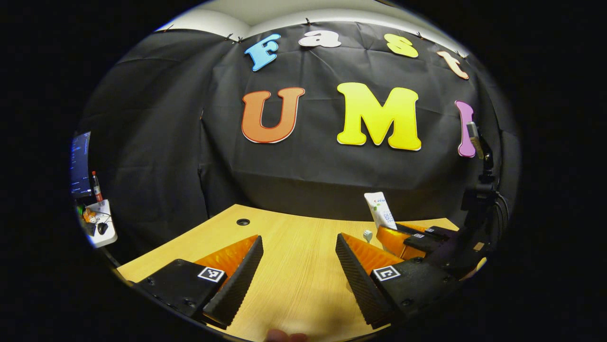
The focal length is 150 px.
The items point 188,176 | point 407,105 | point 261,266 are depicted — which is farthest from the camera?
point 188,176

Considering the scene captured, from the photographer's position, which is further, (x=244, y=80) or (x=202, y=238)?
(x=244, y=80)

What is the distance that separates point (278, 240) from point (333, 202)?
0.263m

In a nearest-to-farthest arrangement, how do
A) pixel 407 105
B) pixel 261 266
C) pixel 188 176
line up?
pixel 261 266 → pixel 407 105 → pixel 188 176

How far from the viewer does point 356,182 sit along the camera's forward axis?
53.0cm

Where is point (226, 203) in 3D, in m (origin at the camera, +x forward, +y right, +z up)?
(0.655, -0.365, -0.149)

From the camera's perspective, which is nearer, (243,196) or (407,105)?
(407,105)

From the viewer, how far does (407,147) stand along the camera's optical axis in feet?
1.536

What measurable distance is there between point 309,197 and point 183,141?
61.7 cm

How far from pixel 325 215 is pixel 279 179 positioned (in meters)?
0.242

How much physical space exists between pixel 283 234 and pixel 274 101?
573 millimetres

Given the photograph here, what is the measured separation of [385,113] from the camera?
0.464 m

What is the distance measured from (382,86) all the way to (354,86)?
4.84 inches

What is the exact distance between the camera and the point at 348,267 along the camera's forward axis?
98 millimetres

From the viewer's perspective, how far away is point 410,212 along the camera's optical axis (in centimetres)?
49.5

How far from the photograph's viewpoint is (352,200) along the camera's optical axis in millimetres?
545

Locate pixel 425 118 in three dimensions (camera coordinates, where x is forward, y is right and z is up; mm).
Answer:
(425, 502, 263)

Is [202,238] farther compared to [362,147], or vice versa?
[362,147]

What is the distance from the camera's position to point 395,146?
48.0 centimetres

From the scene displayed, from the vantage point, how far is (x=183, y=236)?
32.6 cm

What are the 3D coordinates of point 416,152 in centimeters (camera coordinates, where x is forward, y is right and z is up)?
(45.9, 43.8, 10.1)

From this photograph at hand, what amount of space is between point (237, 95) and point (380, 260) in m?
0.777

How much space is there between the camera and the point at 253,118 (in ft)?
1.874
